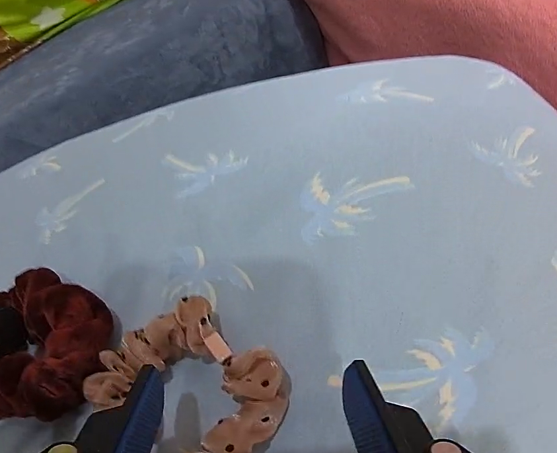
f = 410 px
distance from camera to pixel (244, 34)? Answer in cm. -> about 49.8 centimetres
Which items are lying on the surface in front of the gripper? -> Two scrunchies
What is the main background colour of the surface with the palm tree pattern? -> Light blue
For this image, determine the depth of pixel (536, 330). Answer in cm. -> about 12.3 centimetres
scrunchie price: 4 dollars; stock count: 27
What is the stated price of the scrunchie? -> 4 dollars
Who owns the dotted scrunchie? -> The photo does not show who owns it, so I cannot tell.
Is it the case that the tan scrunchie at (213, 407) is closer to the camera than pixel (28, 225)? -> yes
